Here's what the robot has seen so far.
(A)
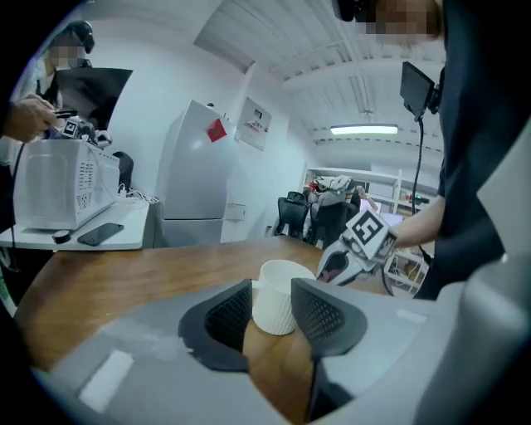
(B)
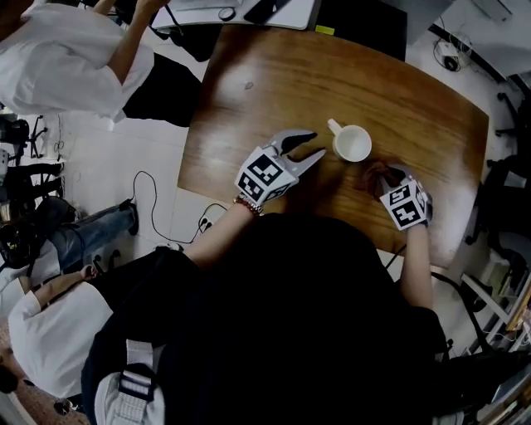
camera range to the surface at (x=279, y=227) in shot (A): 1.94 m
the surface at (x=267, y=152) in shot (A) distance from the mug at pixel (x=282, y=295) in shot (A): 1.85 m
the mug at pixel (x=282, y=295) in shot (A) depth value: 0.14 m
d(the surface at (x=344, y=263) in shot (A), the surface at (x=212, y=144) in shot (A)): 1.07 m
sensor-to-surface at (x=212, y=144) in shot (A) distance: 0.84 m
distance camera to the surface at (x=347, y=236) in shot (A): 0.23 m
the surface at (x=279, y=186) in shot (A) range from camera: 2.10 m
